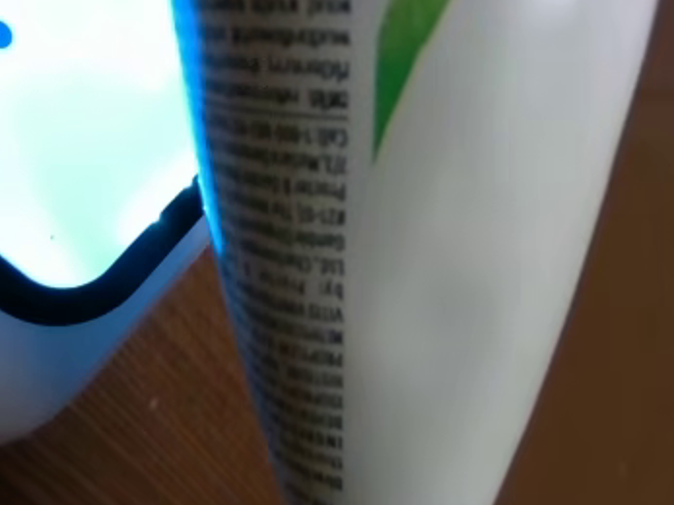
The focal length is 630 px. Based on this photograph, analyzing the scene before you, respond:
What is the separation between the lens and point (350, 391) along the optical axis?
0.062 meters

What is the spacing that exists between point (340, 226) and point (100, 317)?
0.076 meters

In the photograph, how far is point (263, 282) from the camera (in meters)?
0.062

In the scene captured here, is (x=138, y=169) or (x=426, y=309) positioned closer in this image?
(x=426, y=309)

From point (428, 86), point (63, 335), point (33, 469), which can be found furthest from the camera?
point (33, 469)

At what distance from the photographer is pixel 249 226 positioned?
0.200 feet

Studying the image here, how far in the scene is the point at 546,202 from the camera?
0.060 m

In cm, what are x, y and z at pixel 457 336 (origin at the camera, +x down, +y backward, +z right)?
(0.8, -6.1, 1.2)

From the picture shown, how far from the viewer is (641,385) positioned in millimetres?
258

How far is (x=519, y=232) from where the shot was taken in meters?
0.059

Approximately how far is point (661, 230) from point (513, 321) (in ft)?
0.587

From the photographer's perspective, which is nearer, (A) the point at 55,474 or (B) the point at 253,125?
(B) the point at 253,125

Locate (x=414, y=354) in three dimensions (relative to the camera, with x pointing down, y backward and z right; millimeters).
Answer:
(10, -61, 8)

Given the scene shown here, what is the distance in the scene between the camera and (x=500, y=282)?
0.060 m

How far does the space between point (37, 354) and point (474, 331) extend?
83 mm

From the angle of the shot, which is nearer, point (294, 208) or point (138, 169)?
point (294, 208)

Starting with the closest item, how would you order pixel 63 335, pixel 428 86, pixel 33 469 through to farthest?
pixel 428 86 → pixel 63 335 → pixel 33 469

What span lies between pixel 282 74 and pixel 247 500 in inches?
7.88

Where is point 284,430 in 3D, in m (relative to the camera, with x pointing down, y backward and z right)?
(0.019, -0.067, -0.005)

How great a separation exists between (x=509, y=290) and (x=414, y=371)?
0.012m

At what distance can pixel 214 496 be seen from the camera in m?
0.211

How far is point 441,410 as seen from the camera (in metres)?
0.063
